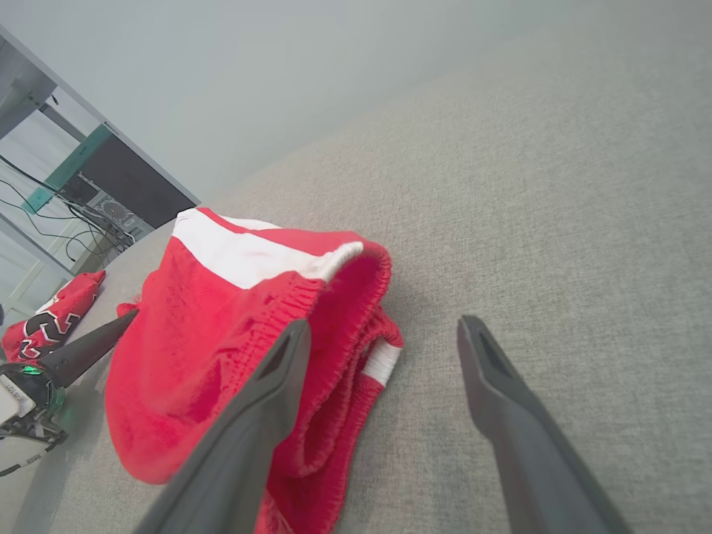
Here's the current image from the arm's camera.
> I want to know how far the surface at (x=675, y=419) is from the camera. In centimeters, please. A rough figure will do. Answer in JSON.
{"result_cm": 10}
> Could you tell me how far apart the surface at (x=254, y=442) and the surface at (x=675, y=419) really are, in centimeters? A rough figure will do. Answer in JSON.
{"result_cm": 11}
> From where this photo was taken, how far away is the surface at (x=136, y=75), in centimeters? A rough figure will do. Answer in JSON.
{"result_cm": 73}
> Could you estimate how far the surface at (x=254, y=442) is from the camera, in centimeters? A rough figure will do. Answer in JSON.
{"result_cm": 7}
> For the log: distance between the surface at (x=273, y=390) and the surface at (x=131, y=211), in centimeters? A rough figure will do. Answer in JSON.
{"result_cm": 146}
